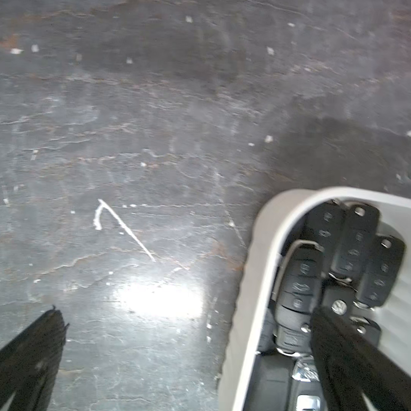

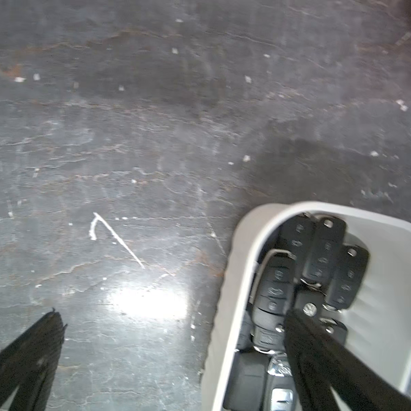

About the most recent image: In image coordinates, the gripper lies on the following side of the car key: left.
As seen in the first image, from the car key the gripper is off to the left.
